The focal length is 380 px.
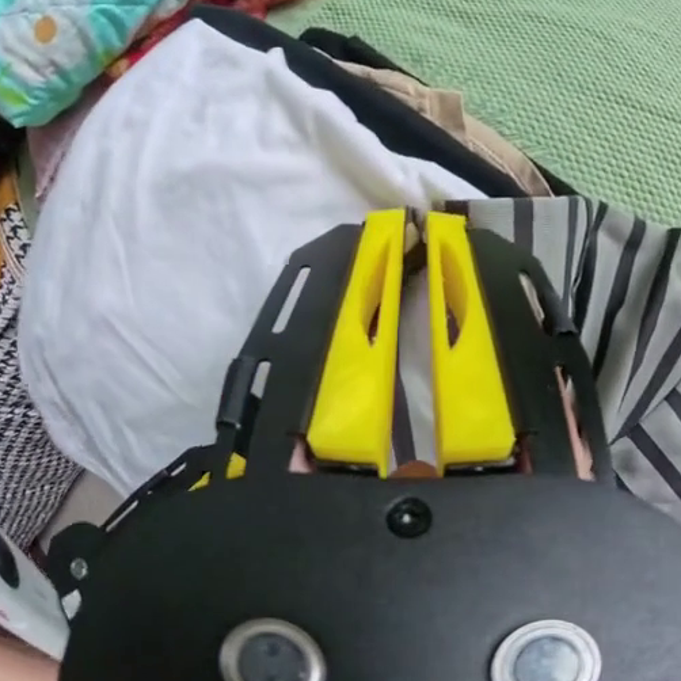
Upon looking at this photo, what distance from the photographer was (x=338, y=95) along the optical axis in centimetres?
17.9

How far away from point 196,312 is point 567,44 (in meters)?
0.370

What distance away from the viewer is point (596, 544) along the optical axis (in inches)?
1.75

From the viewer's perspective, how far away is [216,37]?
6.84 inches

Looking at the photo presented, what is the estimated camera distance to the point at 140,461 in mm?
271

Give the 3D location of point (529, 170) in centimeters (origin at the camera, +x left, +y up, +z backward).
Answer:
(-11.2, 9.8, -18.9)

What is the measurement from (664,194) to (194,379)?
0.361 meters

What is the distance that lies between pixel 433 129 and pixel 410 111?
0.017 m

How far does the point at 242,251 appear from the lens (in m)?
0.200

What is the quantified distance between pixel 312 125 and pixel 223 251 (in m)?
0.082

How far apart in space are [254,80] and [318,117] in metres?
0.044

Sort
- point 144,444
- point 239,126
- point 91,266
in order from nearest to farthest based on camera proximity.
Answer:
1. point 239,126
2. point 91,266
3. point 144,444

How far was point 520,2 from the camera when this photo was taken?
23.9cm

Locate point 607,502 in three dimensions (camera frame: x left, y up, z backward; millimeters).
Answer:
(-38, -28, -47)

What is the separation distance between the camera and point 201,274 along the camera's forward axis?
20.6 centimetres

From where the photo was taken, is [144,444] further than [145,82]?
Yes

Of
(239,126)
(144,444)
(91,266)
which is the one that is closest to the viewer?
(239,126)

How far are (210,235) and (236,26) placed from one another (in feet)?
0.433

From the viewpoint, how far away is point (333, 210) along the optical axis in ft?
0.628

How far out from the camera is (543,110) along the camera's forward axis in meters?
0.237

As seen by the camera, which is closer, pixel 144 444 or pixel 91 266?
pixel 91 266

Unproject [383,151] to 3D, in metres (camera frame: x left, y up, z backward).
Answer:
(-0.019, 0.093, -0.171)

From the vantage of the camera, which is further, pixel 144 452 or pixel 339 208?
pixel 144 452
